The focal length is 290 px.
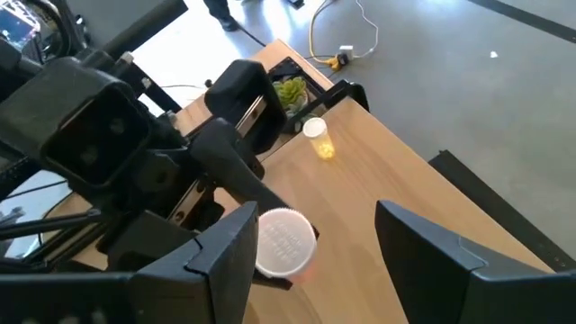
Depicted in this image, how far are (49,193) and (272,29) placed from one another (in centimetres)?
185.8

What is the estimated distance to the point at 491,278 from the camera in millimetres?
55

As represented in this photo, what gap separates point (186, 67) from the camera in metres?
2.294

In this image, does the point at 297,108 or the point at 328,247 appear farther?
the point at 297,108

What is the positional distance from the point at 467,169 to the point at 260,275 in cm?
84.2

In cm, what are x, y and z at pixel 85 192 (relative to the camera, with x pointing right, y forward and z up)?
(-9.4, 13.0, -1.3)

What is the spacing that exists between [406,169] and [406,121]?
1244mm

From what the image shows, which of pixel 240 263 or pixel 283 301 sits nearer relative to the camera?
pixel 240 263

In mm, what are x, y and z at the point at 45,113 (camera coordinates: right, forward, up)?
(-101, 116, 20)

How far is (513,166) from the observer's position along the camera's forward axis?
1.213 meters

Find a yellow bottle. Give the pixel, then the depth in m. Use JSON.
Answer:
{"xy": [317, 139], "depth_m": 0.328}

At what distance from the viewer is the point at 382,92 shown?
1599 mm

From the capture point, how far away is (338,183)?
0.352 m

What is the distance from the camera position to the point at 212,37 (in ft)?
7.759

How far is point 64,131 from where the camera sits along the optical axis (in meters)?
0.116

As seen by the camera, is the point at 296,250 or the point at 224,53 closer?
the point at 296,250

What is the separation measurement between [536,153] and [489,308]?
59.74 inches

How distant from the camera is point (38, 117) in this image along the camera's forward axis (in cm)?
11.6
